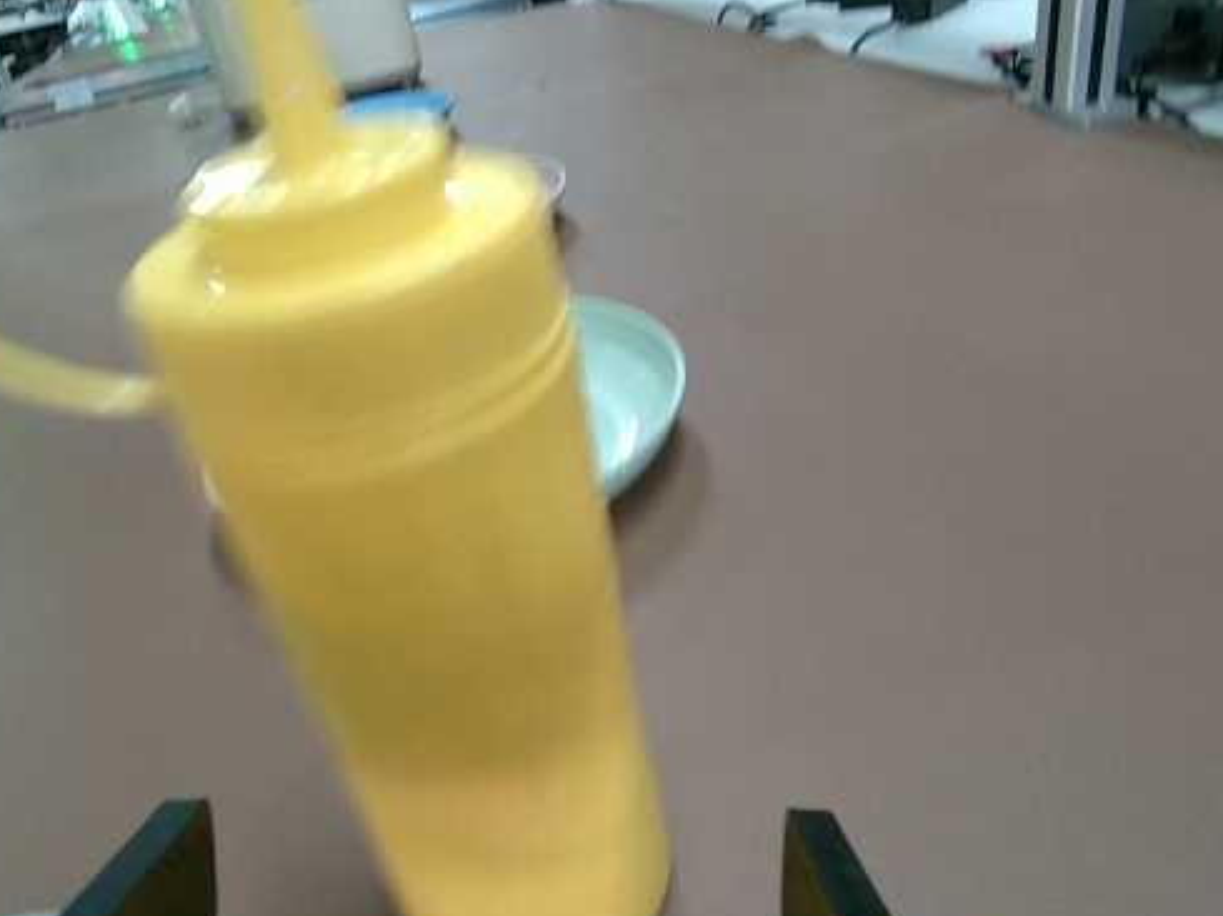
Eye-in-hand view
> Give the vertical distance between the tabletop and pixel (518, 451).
5.3 inches
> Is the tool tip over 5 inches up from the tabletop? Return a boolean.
False
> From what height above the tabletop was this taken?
8.1 inches
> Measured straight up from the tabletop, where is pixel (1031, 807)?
0.0 inches
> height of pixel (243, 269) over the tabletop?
6.6 inches
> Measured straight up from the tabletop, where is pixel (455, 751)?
3.3 inches
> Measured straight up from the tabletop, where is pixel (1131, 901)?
0.0 inches
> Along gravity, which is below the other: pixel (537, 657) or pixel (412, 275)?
Pixel (537, 657)
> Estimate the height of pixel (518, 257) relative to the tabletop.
6.3 inches
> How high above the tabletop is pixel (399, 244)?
6.6 inches
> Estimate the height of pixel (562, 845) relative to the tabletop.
2.0 inches
